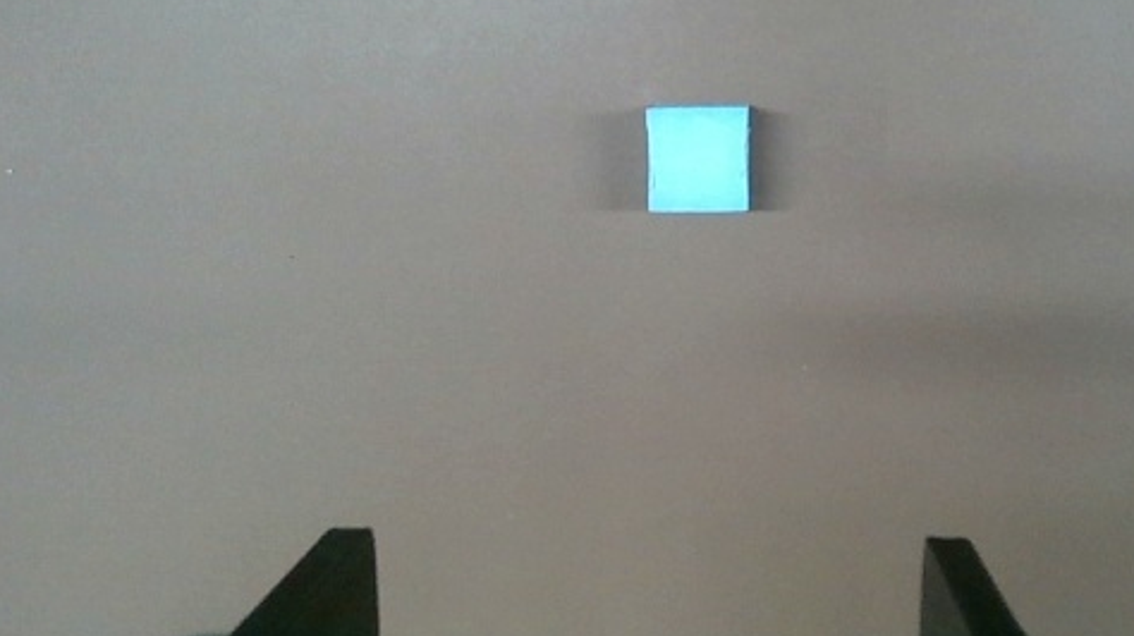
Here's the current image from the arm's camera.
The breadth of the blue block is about 0.058 metres.
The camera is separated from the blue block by 0.546 metres.
